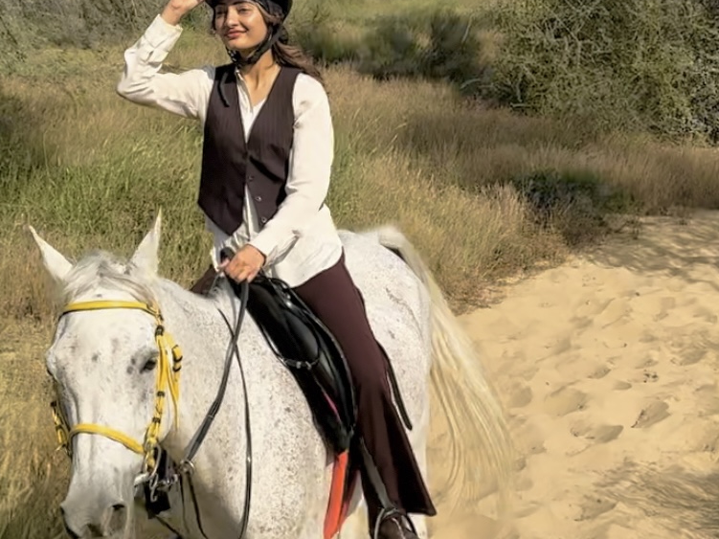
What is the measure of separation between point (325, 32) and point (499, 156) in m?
11.0

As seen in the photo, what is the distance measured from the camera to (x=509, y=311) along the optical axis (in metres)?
7.37

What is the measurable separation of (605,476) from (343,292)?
2.78 meters

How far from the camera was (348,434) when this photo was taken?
266 cm

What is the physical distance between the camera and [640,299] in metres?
7.49

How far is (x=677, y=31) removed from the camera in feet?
45.2

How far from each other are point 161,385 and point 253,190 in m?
0.88

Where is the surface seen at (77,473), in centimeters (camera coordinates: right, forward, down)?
(-57, 169, 41)

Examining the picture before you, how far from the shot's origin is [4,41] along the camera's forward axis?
315 inches

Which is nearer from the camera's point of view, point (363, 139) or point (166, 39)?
point (166, 39)

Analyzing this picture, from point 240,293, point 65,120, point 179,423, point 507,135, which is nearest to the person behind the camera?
point 179,423

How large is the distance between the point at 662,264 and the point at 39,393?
625 cm

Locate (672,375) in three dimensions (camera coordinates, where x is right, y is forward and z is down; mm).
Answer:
(2224, 6048, 757)

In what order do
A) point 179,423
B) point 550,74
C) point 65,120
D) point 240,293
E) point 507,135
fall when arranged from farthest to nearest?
1. point 550,74
2. point 507,135
3. point 65,120
4. point 240,293
5. point 179,423

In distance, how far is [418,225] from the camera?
7.68m

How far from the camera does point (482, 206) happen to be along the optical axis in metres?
8.63

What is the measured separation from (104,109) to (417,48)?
10.5 meters

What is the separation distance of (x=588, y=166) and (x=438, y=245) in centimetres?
368

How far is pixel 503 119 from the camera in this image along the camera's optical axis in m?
12.9

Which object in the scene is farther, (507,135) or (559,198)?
(507,135)

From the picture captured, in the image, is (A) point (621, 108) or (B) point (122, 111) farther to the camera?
(A) point (621, 108)

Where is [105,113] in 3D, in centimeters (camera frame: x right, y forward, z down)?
(-276, 914, -170)

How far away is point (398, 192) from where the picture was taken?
8.17 meters
